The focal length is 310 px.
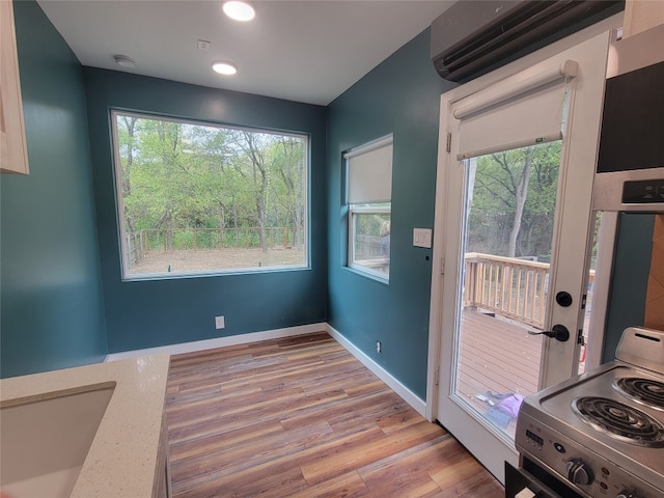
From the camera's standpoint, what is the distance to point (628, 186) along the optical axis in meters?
0.87

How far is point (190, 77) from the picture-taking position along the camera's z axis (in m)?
2.76

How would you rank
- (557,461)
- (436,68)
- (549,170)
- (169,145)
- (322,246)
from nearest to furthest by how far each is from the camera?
(557,461) < (549,170) < (436,68) < (169,145) < (322,246)

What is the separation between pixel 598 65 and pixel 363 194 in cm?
192

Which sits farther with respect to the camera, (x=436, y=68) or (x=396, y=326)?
(x=396, y=326)

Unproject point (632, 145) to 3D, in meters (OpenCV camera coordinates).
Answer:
(0.85, -0.29, 0.87)

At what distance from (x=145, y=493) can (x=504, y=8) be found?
195cm

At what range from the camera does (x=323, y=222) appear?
3.65m

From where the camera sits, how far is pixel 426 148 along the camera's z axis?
2080 millimetres

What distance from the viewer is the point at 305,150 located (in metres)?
3.55

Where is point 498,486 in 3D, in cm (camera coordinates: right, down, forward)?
(88, 126, 164)

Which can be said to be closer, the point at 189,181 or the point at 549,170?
the point at 549,170

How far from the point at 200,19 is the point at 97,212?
188 centimetres

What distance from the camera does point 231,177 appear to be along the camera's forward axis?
3.27 meters

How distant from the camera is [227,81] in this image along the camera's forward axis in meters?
2.84

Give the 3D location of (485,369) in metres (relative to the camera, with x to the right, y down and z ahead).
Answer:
(0.92, 0.72, 1.86)

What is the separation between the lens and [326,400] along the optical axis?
2.41m

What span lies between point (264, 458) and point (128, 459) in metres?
1.43

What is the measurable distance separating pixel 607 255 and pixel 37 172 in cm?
285

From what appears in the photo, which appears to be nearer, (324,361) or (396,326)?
(396,326)

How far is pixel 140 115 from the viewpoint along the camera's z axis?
9.42ft

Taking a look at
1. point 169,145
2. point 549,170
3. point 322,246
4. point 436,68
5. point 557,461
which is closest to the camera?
point 557,461

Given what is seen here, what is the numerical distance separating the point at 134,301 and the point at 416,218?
106 inches
